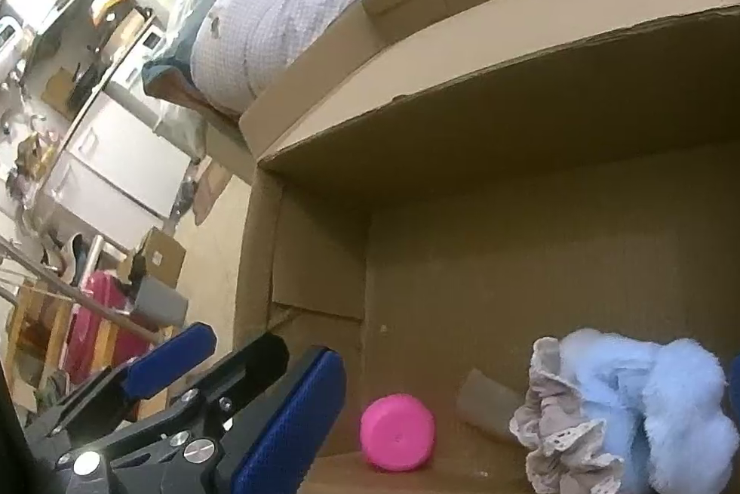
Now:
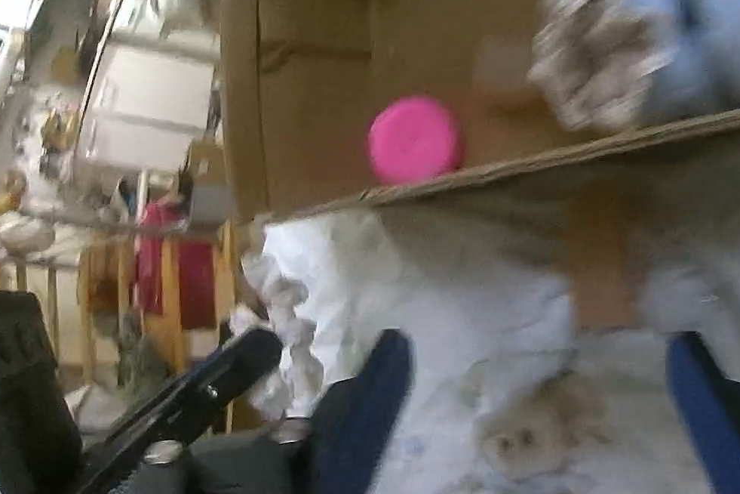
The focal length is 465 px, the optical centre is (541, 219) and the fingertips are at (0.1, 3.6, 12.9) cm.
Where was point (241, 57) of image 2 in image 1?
[253, 304]
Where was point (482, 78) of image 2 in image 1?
[464, 407]
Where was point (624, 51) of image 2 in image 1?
[587, 474]
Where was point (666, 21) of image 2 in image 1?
[620, 462]
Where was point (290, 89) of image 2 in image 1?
[292, 349]
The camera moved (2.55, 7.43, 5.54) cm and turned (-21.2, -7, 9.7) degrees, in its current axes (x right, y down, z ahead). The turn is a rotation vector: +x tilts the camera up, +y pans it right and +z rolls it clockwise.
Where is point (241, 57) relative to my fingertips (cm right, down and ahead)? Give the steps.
In image 1: (253, 304)
Lens distortion: too large to triangulate
Depth by eye ≈ 19.3 cm
Right of the camera ≈ -15.5 cm
Down from the camera ≈ -8.4 cm
From the fingertips = (right, down, depth) − fingertips = (-15.5, -8.4, 19.3) − (0.1, 3.6, 12.9) = (-15.6, -12.0, 6.4) cm
If I closed now, would that point be between the fingertips? no
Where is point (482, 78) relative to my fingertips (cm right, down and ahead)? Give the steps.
In image 1: (464, 407)
Lens distortion: too large to triangulate
Depth by eye ≈ 20.1 cm
Right of the camera ≈ -2.6 cm
Down from the camera ≈ -6.3 cm
From the fingertips = (right, down, depth) − fingertips = (-2.6, -6.3, 20.1) − (0.1, 3.6, 12.9) = (-2.7, -9.9, 7.2) cm
If I closed now, would that point be between the fingertips? no
